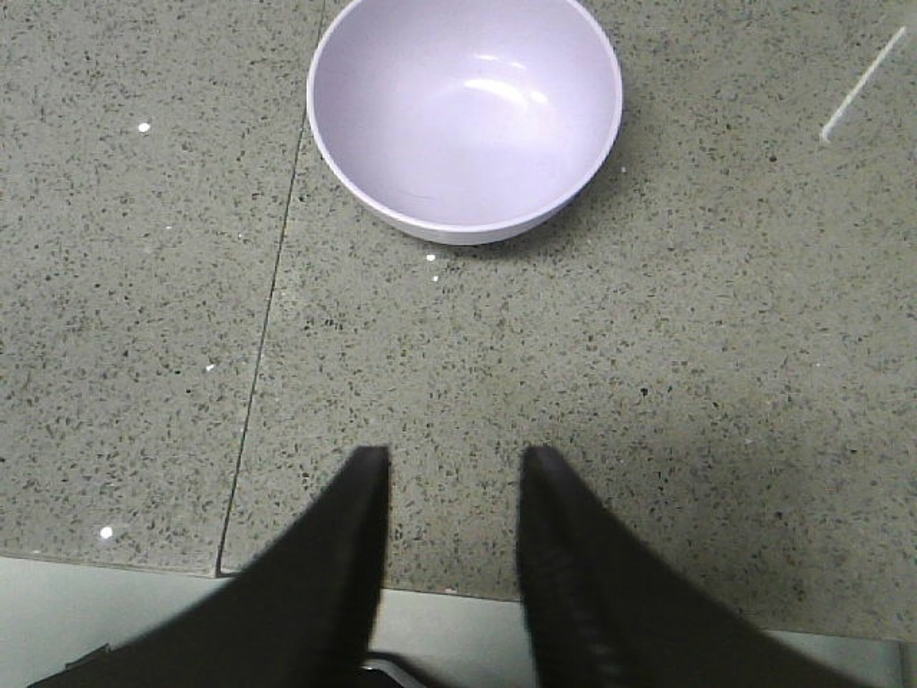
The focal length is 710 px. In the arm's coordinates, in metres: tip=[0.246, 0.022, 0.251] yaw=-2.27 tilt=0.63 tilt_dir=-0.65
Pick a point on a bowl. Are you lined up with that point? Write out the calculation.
Bowl: pixel (463, 115)
Where the gripper would land if lowered vertically: (461, 508)
Gap right in the picture ≈ -0.001 m
Gap up in the picture ≈ 0.188 m
Picture right, in the arm's axes = (cos(yaw), sin(yaw)) = (cos(-2.27), sin(-2.27)) = (-0.644, -0.765)
Picture up, in the arm's axes = (-sin(yaw), cos(yaw)) = (0.765, -0.644)
Move = gap right × picture right + gap up × picture up = -0.001 × (-0.644, -0.765) + 0.188 × (0.765, -0.644) = (0.144, -0.120) m
New position = tip + move = (0.246, 0.022) + (0.144, -0.120) = (0.390, -0.098) m
Length of the move = √(0.144² + (-0.120)²) = 0.187 m
Lined up (within 0.02 m)? 0.187 ≥ 0.02, so no
